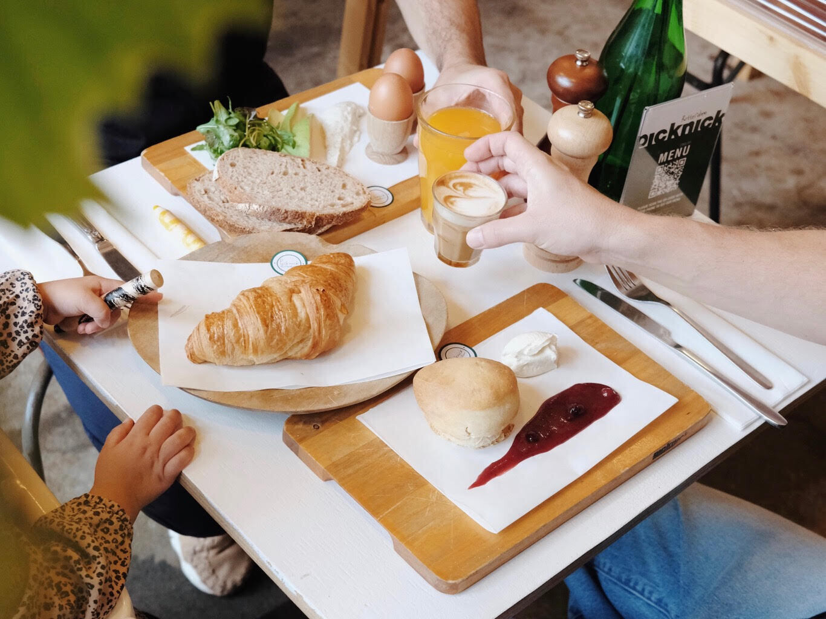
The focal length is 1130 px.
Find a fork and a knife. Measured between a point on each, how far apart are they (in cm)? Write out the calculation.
Fork: pixel (647, 295), depth: about 93.6 cm
Knife: pixel (679, 348), depth: about 89.3 cm
Offset across the image: about 4.6 cm
Depth offset = 93.6 - 89.3 = 4.3 cm
Total distance = sqrt(offset across the image^2 + depth offset^2) = sqrt(4.6^2 + 4.3^2) = 6.3 cm
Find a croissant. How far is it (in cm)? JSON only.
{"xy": [280, 316], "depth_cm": 82.4}
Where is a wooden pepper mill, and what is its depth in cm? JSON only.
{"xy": [578, 157], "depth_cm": 90.3}
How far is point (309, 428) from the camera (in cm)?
80.8
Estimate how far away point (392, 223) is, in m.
1.00
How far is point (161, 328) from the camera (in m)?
0.85
